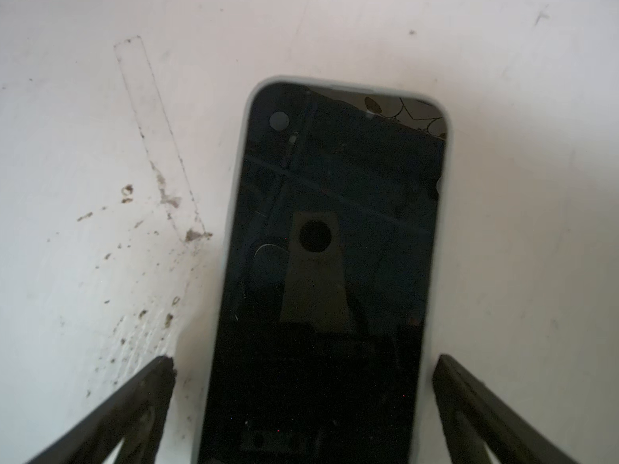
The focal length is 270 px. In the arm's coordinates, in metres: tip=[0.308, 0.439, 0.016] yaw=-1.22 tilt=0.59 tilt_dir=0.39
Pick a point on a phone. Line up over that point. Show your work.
Phone: pixel (317, 352)
Where the gripper would land: (299, 372)
Offset right in the picture ≈ 0.007 m
Offset up in the picture ≈ 0.007 m
Picture right, in the arm's axes = (cos(yaw), sin(yaw)) = (cos(-1.22), sin(-1.22)) = (0.344, -0.939)
Picture up, in the arm's axes = (-sin(yaw), cos(yaw)) = (0.939, 0.344)
Move = offset right · picture right + offset up · picture up = 0.007 · (0.344, -0.939) + 0.007 · (0.939, 0.344) = (0.009, -0.004) m
New position = tip + move = (0.308, 0.439) + (0.009, -0.004) = (0.317, 0.435) m
Distance to move = √(0.009² + (-0.004)²) = 0.010 m
Lined up before moving (within 0.02 m)? 0.010 < 0.02, so yes
